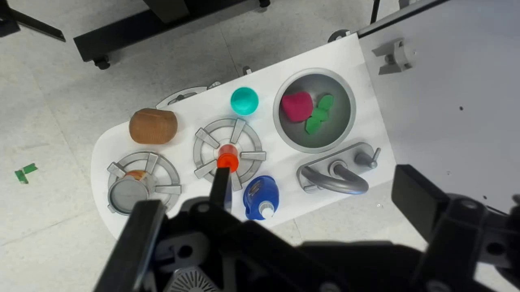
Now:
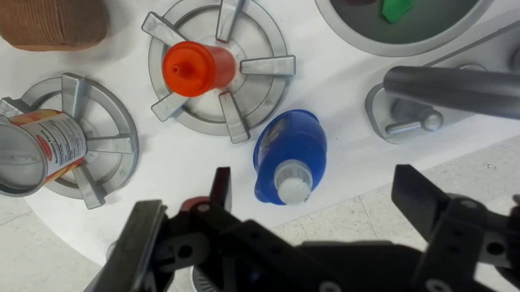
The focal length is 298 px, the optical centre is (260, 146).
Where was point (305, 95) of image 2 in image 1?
[268, 168]
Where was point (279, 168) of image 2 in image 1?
[261, 204]
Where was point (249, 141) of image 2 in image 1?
[241, 189]
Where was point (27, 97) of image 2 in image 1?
[122, 162]
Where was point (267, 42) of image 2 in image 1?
[252, 143]
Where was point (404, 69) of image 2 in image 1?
[307, 169]
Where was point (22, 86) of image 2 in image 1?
[117, 155]
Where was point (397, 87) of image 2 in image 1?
[305, 175]
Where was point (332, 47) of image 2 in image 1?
[282, 147]
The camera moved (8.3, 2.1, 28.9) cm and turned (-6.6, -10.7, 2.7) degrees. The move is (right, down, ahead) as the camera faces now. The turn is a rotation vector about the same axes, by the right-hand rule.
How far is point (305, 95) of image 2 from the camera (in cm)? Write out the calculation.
Match in image 1: (268, 168)
Lens distortion: small
Corrected for the turn = (268, 168) rotated by (6.6, 10.7, -2.7) degrees = (325, 132)
Shift in y = 132 - 95 = 37 px
Pixels from centre = 132 - 146 = -14 px
Depth = (focal length * move down - pixels from centre * move ahead) / shift = (298 * 2.1 - (-14) * 28.9) / 37 = (625.8 - (-404.6)) / 37 = 1030.4 / 37 = 27.8 cm
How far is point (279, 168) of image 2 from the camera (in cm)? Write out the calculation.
Match in image 1: (261, 204)
Lens distortion: small
Corrected for the turn = (261, 204) rotated by (6.6, 10.7, -2.7) degrees = (319, 168)
Shift in x = 319 - 279 = 40 px
Pixels from centre = 319 - 260 = 59 px
Depth = (focal length * move right - pixels from centre * move ahead) / shift = (298 * 8.3 - 59 * 28.9) / 40 = (2473.4 - 1705.1) / 40 = 768.3 / 40 = 19.2 cm
